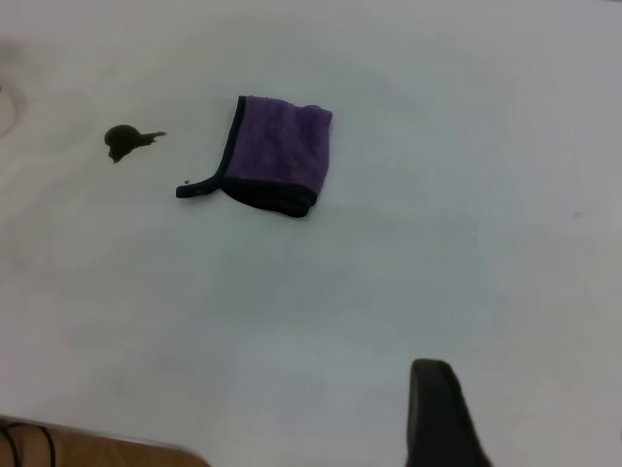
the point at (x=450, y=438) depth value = 3.7 in
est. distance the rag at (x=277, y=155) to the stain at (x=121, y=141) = 6.5 in
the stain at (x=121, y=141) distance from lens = 23.9 in
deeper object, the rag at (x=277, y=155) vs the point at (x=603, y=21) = the point at (x=603, y=21)
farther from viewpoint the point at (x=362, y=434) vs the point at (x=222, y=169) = the point at (x=222, y=169)
